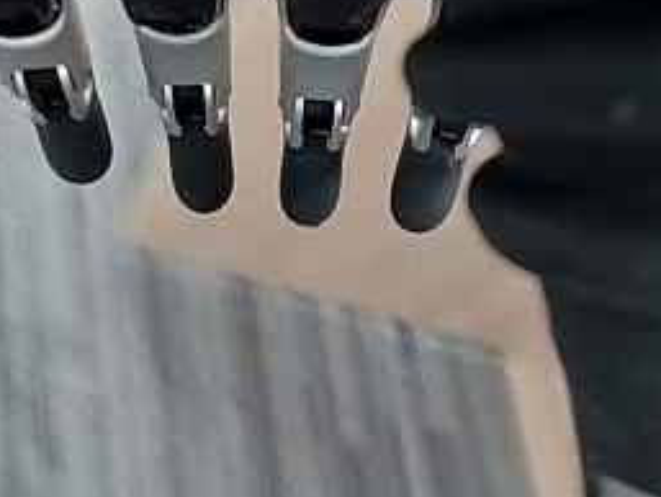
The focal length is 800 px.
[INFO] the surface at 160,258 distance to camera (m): 0.688
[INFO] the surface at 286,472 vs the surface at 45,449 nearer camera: surface at 45,449
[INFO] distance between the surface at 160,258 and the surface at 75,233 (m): 0.073
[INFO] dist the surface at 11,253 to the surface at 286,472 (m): 0.287
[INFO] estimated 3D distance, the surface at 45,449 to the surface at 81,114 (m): 0.470
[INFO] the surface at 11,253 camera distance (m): 0.627
